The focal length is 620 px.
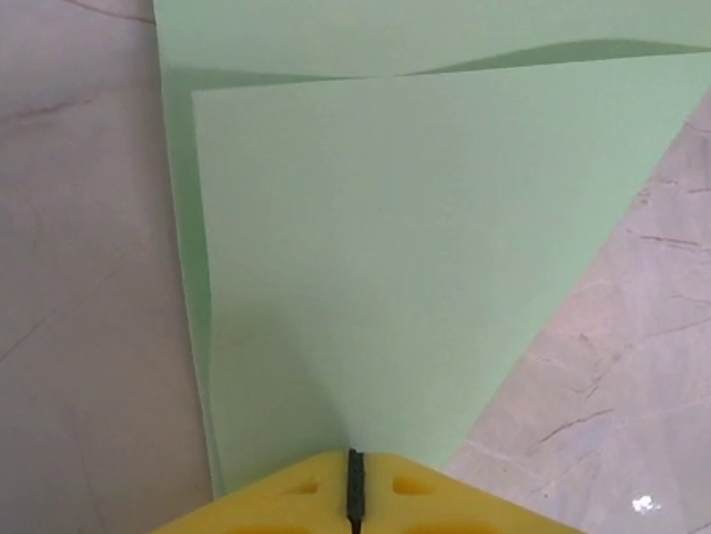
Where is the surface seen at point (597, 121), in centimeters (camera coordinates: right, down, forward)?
(4.3, -2.6, 10.9)

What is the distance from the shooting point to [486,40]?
0.316ft

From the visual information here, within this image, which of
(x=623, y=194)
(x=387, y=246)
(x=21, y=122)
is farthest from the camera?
(x=623, y=194)

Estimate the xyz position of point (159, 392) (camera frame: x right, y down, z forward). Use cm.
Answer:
(-2.6, 1.6, 8.1)

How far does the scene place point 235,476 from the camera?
87 mm

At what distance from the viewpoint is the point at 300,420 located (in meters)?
0.090

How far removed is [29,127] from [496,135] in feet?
0.219

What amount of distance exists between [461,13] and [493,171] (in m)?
0.025

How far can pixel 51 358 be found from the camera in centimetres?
7.5

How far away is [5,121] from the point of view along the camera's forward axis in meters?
0.069

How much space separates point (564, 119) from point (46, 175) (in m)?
0.081

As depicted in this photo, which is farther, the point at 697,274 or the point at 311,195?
the point at 697,274

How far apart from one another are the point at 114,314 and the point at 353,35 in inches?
1.94

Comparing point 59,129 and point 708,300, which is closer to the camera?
point 59,129

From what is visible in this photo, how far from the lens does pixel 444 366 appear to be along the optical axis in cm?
10.1

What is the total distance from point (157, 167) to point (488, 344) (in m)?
0.060

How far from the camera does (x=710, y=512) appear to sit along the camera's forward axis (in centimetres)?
14.1

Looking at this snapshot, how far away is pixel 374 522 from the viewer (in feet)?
0.229

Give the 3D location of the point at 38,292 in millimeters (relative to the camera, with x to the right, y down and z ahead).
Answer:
(-38, 3, 73)

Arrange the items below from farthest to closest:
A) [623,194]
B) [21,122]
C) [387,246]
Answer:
1. [623,194]
2. [387,246]
3. [21,122]

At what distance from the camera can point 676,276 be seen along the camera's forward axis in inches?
4.92

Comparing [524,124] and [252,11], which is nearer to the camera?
[252,11]
